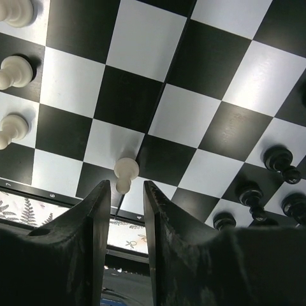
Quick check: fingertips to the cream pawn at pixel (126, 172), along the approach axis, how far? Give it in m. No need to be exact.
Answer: 0.01 m forward.
